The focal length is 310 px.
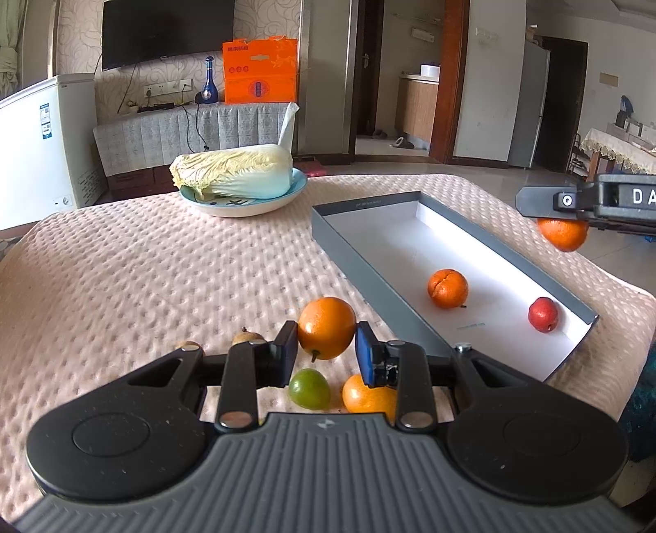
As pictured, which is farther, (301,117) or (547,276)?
(301,117)

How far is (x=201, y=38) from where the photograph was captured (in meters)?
1.446

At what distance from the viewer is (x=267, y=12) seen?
1.521m

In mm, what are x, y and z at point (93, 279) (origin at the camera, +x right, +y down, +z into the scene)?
(-273, 26, 281)

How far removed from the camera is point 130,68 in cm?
143.4

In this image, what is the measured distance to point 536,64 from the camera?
214.6 cm

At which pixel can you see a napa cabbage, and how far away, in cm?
(236,174), 42.2 cm

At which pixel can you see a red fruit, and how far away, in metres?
(542, 314), 0.235 metres

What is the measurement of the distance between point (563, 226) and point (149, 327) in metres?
0.324

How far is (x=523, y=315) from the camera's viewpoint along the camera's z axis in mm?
268

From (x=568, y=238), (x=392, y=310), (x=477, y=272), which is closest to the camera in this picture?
(x=568, y=238)

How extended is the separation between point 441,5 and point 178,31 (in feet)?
10.277

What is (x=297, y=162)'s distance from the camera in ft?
6.635

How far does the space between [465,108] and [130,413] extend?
9.460 ft

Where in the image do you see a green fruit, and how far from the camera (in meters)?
[308, 388], 0.184 meters

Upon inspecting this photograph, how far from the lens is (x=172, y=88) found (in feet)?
5.327

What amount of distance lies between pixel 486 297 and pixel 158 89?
7.114ft

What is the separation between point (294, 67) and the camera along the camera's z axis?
4.659ft

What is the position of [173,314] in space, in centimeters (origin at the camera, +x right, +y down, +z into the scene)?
(-14.2, 5.3, 25.6)
